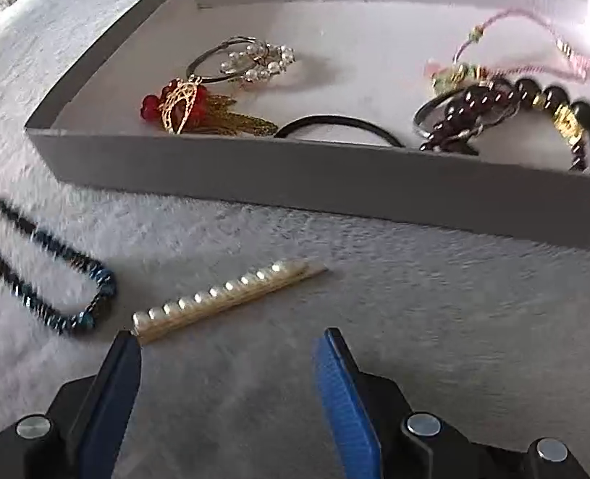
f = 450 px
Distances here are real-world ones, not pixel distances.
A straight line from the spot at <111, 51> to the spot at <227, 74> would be 7 cm long.
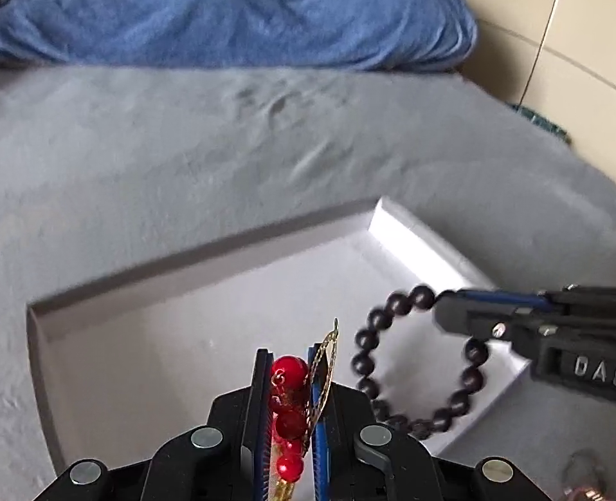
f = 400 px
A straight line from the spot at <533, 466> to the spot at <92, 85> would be 76 cm long.
